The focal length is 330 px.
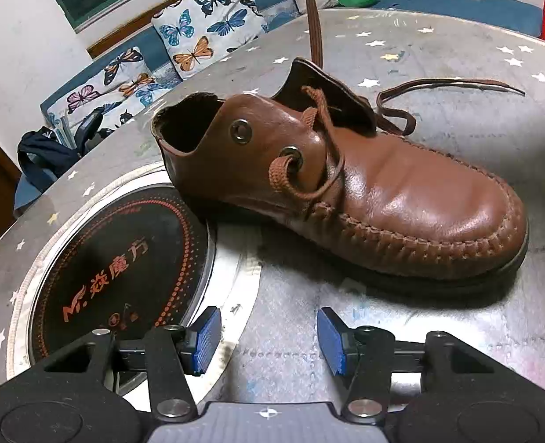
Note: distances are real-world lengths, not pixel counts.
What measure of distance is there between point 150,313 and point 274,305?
9.9cm

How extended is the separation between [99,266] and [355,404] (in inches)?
11.51

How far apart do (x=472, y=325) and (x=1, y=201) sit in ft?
8.539

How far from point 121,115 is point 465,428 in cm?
171.9

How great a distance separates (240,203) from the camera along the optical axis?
0.193 m

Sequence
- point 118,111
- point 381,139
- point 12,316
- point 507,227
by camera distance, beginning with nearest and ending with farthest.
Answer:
point 507,227, point 381,139, point 12,316, point 118,111

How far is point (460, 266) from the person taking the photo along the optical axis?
127mm

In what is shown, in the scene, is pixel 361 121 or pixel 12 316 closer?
pixel 361 121

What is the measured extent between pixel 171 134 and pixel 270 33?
48.6 centimetres

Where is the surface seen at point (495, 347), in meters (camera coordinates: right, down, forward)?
(0.111, 0.061, 0.125)

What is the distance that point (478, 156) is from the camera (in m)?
0.207

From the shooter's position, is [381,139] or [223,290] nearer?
[381,139]

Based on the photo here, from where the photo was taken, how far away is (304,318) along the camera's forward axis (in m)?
0.177

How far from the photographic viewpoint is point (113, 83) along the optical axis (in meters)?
1.497

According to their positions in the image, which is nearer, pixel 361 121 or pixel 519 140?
pixel 361 121

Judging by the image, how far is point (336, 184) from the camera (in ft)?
0.504

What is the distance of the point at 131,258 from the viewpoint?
27.6 centimetres

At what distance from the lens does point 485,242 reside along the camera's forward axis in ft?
0.398

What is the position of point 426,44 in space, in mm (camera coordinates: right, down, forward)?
(207, -240, 358)

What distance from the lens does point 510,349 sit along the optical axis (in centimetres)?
12.0

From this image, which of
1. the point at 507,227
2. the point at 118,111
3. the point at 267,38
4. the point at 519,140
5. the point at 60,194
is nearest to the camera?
the point at 507,227

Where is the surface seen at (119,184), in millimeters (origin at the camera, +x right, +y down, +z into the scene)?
(-190, -47, 375)

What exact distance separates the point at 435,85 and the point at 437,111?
0.053 meters
